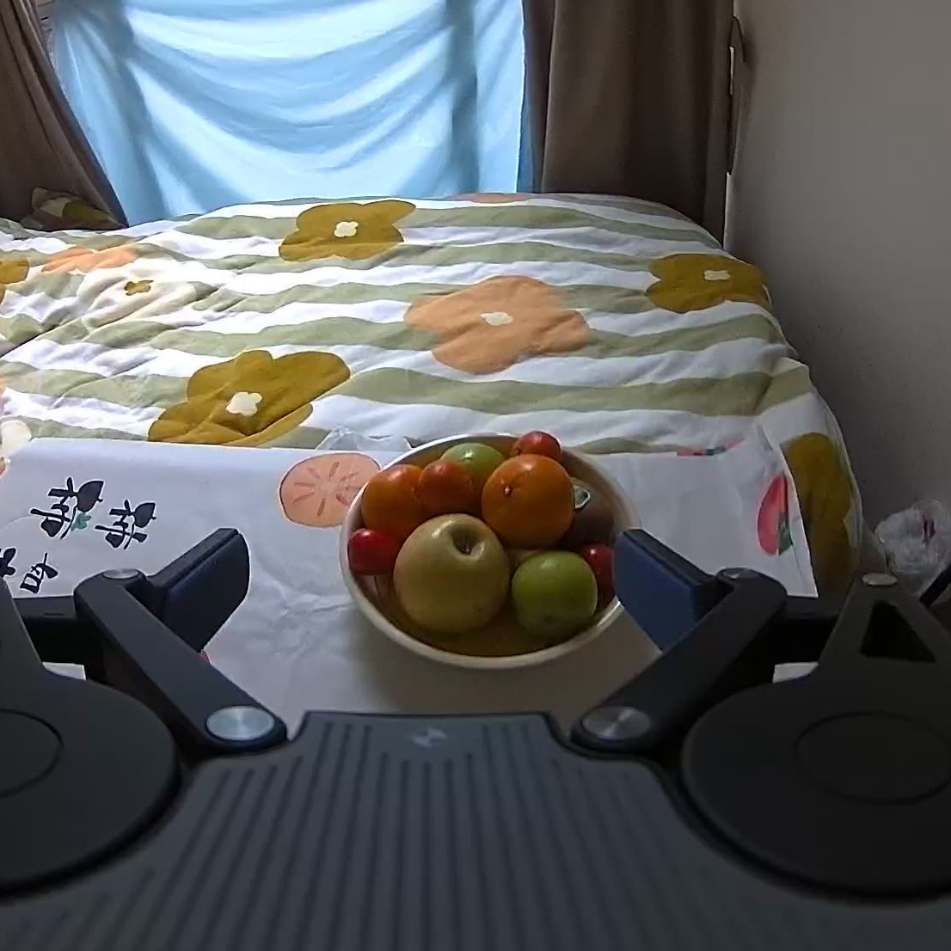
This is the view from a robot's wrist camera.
| the green apple at (554, 593) est. width | 51 millimeters. |
| the blue sheet at (290, 90) range from camera | 1567 millimeters. |
| farther object (the green apple at (554, 593) | the flowered striped quilt at (376, 314)) | The flowered striped quilt. |
